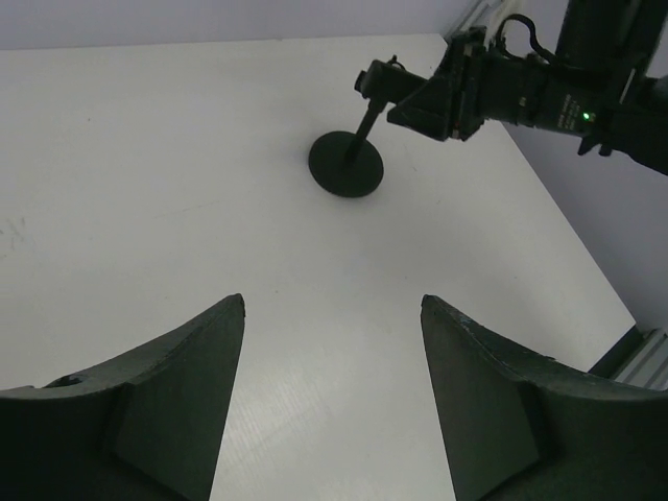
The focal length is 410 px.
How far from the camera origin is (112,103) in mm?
499

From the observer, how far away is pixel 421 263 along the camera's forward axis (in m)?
0.593

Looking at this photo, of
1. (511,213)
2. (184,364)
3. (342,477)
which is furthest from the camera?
(511,213)

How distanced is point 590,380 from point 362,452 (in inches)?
16.62

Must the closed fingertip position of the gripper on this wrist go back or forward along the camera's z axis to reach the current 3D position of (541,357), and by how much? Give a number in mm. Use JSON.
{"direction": "back", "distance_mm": 59}

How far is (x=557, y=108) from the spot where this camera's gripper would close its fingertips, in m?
0.311

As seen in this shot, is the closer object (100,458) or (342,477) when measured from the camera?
(100,458)

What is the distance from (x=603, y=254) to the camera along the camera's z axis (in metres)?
0.799

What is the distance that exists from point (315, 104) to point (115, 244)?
36.4cm

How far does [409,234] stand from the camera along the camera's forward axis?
0.607m

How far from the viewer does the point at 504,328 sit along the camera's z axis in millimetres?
599

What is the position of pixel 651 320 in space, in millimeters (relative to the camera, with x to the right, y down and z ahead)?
(600, 121, 770)

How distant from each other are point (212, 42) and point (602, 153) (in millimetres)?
539

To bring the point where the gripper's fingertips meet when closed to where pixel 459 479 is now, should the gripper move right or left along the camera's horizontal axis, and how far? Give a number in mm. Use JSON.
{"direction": "right", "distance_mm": 33}

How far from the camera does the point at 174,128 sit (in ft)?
1.707

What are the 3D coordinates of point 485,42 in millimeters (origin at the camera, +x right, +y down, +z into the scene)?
(135, -194, 366)

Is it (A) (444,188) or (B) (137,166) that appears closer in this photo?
(B) (137,166)

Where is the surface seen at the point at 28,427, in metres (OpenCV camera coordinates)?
(-0.037, 0.020, 0.048)

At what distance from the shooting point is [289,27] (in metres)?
0.657

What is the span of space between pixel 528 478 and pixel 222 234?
45.7 centimetres

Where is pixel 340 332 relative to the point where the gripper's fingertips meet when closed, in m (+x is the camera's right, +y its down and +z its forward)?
(0.007, 0.074, 0.349)

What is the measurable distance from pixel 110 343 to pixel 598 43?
49.4 centimetres

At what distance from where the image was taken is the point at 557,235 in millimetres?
751

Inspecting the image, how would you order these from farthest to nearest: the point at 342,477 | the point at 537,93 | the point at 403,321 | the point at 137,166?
the point at 403,321, the point at 137,166, the point at 342,477, the point at 537,93

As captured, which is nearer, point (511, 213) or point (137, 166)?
point (137, 166)

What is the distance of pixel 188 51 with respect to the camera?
22.77 inches

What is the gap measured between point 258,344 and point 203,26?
1.494 ft
